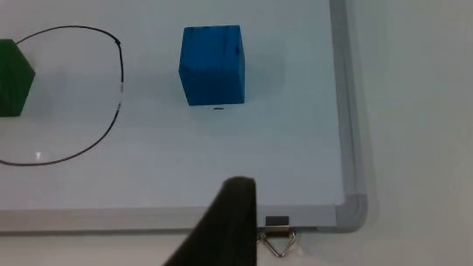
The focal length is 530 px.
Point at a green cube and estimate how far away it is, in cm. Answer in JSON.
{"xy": [16, 71], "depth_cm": 44.7}
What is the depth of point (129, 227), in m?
0.398
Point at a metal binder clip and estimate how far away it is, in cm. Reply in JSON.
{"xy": [276, 228], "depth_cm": 39.0}
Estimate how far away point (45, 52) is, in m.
0.516
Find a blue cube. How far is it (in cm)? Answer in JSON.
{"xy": [212, 56], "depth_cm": 43.0}
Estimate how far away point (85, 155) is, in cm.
44.0
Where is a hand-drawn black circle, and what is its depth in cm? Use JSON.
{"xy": [84, 27], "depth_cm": 53.4}
